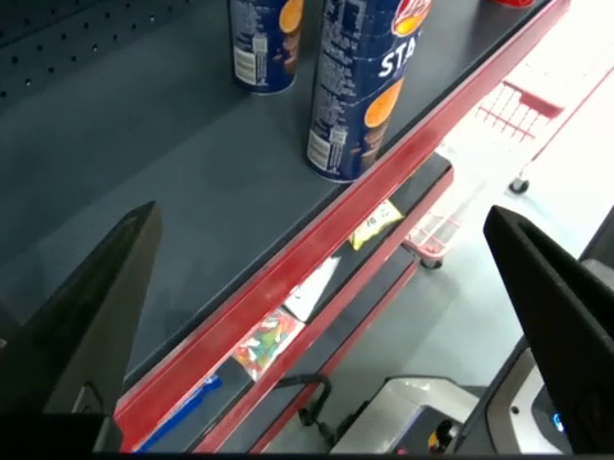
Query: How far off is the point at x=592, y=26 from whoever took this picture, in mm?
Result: 999 mm
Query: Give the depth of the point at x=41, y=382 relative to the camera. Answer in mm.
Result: 66 mm
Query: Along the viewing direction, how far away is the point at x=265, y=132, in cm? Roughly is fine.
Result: 40 cm
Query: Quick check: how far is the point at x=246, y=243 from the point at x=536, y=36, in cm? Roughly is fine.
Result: 49 cm
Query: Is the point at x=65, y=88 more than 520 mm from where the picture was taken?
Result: no
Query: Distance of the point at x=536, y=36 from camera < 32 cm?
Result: no
